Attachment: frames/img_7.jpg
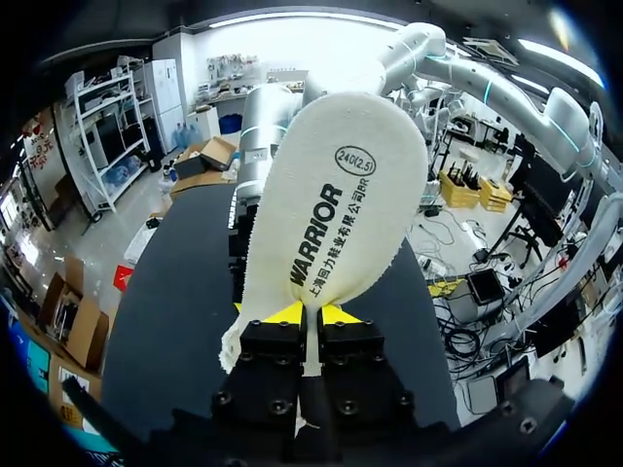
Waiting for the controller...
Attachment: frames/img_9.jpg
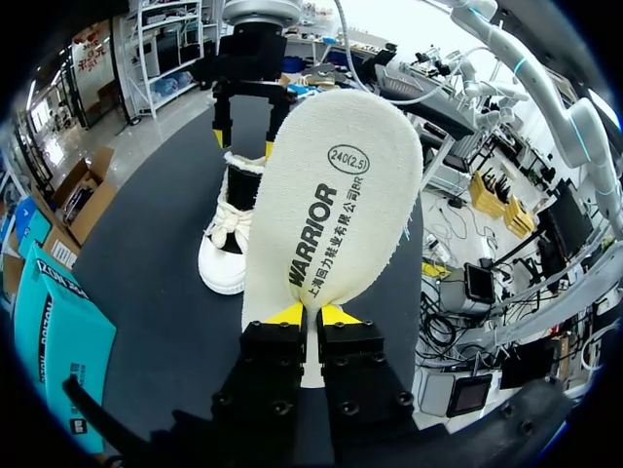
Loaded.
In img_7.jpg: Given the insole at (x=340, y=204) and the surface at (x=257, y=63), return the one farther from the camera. The surface at (x=257, y=63).
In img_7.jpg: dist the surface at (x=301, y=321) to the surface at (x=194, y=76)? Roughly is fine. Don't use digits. One hundred ninety-eight inches.
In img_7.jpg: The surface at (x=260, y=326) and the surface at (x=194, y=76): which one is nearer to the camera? The surface at (x=260, y=326).
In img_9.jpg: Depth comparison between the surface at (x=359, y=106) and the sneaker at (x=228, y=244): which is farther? The sneaker at (x=228, y=244).
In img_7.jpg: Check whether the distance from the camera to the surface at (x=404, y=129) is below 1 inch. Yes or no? No.
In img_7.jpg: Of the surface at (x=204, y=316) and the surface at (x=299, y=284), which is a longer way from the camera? The surface at (x=204, y=316).
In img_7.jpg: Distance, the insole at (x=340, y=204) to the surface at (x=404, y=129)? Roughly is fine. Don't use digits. Two inches.
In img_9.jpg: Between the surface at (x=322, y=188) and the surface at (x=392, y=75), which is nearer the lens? The surface at (x=322, y=188).
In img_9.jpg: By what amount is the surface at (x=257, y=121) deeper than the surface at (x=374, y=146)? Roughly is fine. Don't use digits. Seventeen inches.
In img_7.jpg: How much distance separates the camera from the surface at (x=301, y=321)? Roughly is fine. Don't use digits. Three inches.
